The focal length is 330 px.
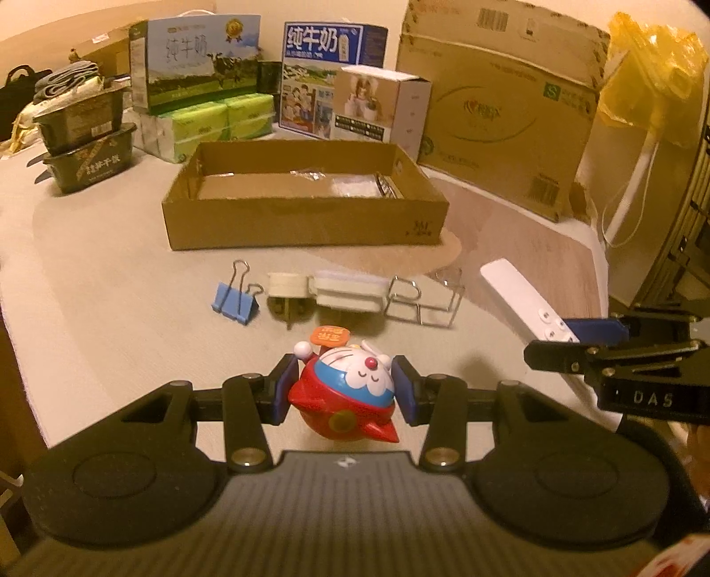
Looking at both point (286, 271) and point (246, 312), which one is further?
point (286, 271)

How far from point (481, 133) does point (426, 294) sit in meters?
0.383

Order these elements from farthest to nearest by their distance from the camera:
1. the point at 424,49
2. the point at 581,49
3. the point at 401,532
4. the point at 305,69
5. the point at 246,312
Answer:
the point at 305,69 > the point at 424,49 > the point at 581,49 > the point at 246,312 > the point at 401,532

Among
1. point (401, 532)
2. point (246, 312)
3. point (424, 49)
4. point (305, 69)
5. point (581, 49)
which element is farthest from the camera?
point (305, 69)

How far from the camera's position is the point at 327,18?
109.9 cm

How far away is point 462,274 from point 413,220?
8.6 centimetres

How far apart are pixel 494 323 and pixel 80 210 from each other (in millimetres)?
612

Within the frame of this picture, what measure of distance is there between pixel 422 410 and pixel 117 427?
3.45 inches

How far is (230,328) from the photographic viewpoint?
27.8cm

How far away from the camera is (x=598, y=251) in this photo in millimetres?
484

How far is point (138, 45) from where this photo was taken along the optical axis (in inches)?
16.22

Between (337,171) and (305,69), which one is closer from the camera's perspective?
(337,171)

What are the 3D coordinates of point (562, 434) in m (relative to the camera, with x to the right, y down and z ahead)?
(0.050, 0.035, 0.059)

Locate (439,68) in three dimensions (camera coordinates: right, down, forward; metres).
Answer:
(0.174, -0.399, 0.509)

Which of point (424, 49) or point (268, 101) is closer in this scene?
point (424, 49)

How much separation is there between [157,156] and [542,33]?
0.763 meters

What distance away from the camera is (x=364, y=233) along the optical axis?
38.2 centimetres

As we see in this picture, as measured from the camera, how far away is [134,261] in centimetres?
32.5

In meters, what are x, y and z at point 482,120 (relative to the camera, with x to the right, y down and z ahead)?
(0.248, -0.295, 0.521)

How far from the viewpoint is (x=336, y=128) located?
1.865ft

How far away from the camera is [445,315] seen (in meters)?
0.325

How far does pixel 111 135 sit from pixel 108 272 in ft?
1.095

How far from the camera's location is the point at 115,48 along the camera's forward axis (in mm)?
842
